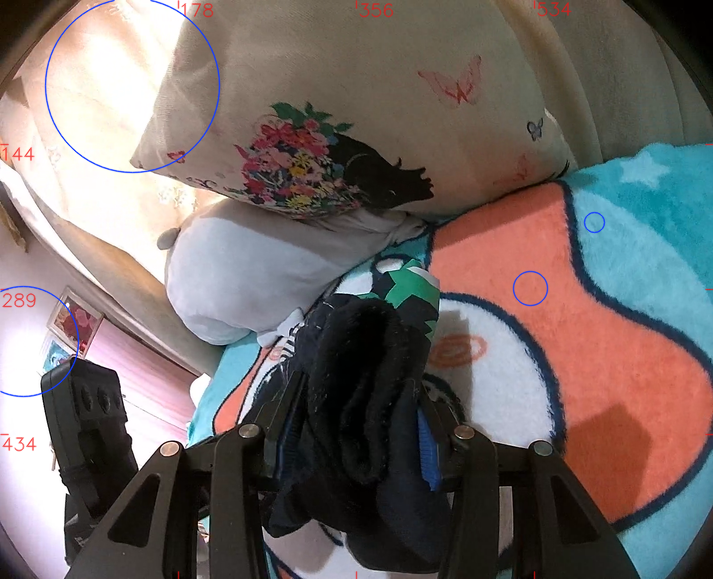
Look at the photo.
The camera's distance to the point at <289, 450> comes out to 8.0 centimeters.
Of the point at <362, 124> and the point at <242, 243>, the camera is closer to the point at <362, 124>.
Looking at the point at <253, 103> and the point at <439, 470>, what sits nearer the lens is the point at <439, 470>.
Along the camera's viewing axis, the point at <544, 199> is 16.4 centimeters out.
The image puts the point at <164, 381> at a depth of 145.6 centimeters.
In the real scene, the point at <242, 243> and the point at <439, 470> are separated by 28.6 centimeters, point to point.
